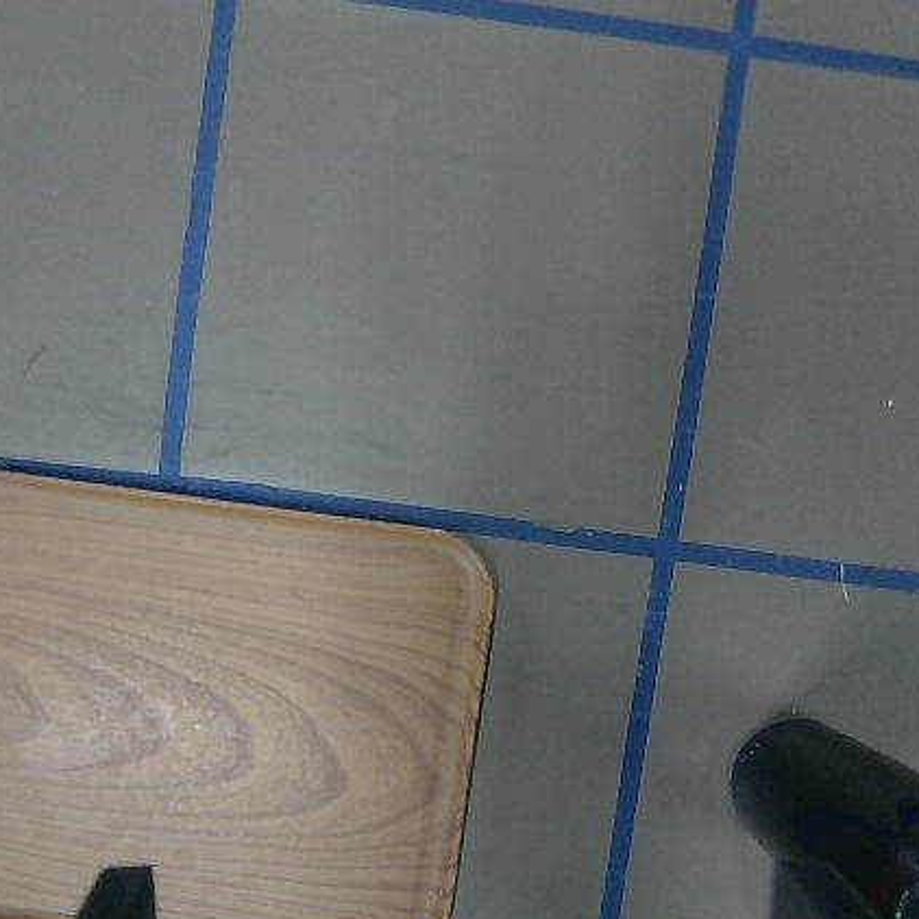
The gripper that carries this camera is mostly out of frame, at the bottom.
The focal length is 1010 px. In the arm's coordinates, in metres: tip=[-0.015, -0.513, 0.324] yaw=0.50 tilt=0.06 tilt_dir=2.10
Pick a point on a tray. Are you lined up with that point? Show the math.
Tray: pixel (90, 676)
Spot straight below the gripper: (406, 612)
Gap right in the picture ≈ -0.154 m
Gap up in the picture ≈ -0.029 m
Picture right, in the arm's axes = (cos(yaw), sin(yaw)) = (cos(0.50), sin(0.50)) = (0.878, 0.479)
Picture up, in the arm's axes = (-sin(yaw), cos(yaw)) = (-0.479, 0.878)
Move = gap right * picture right + gap up * picture up = -0.154 * (0.878, 0.479) + (-0.029) * (-0.479, 0.878) = (-0.121, -0.099) m
Target = tip + move = (-0.015, -0.513) + (-0.121, -0.099) = (-0.136, -0.612) m
Distance to move = sqrt((-0.121)^2 + (-0.099)^2) = 0.156 m
Lined up (within 0.02 m)? 0.156 >= 0.02, so no
